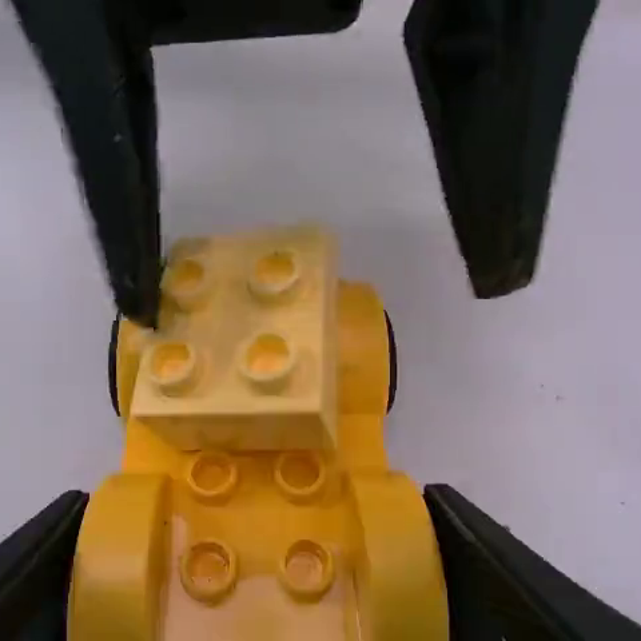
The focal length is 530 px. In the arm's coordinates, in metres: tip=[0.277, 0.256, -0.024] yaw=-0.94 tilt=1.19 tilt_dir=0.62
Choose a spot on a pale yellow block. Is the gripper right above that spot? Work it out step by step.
Pale yellow block: pixel (235, 334)
Where the gripper would land: (260, 518)
Error right in the image: about -0.004 m
Error up in the image: about 0.023 m
Image right, in the arm's axes = (cos(yaw), sin(yaw)) = (cos(-0.94), sin(-0.94)) = (0.590, -0.808)
Image up, in the arm's axes = (-sin(yaw), cos(yaw)) = (0.808, 0.590)
Move = error right * image right + error up * image up = -0.004 * (0.590, -0.808) + 0.023 * (0.808, 0.590) = (0.016, 0.017) m
New position = tip + move = (0.277, 0.256) + (0.016, 0.017) = (0.293, 0.273) m
Distance to move = sqrt(0.016^2 + 0.017^2) = 0.023 m
Lined up (within 0.02 m)? 0.023 >= 0.02, so no
